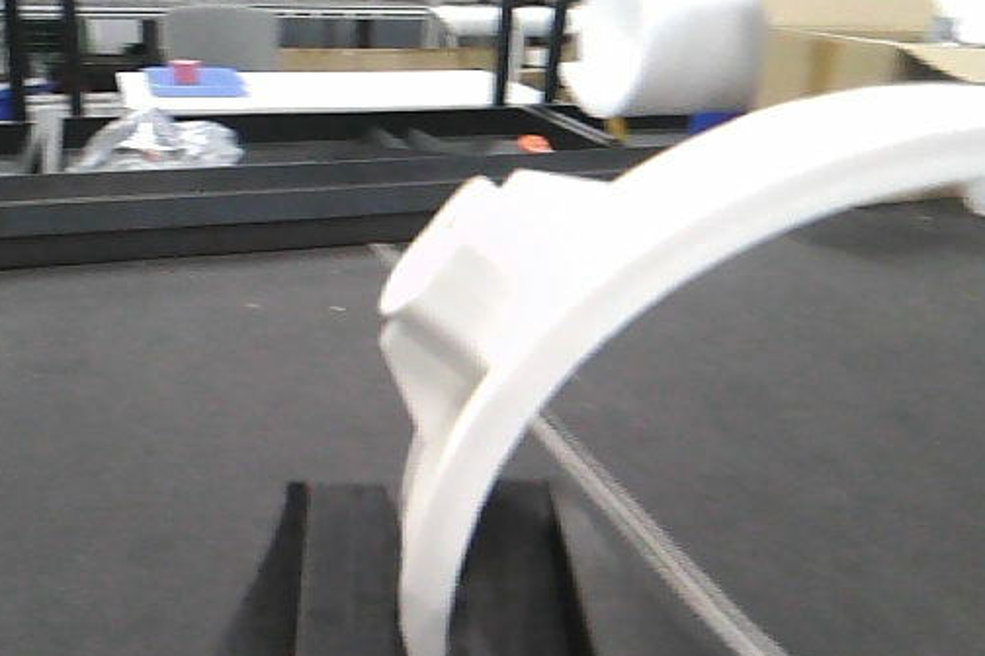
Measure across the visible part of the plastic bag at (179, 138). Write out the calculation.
True span ≈ 28.2 cm
Edges: (89, 142), (236, 136)
Span in the image = √((236 - 89)² + (142 - 136)²) = 147 px
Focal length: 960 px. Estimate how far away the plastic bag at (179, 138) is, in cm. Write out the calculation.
Depth = focal length × true span / span in the image = 960 × 28.2 / 147 = 184.2 cm
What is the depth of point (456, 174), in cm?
150.3
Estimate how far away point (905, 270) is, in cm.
128.1
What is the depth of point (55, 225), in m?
1.120
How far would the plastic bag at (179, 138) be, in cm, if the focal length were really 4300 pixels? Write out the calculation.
Depth = focal length × true span / span in the image = 4300 × 28.2 / 147 = 824.9 cm
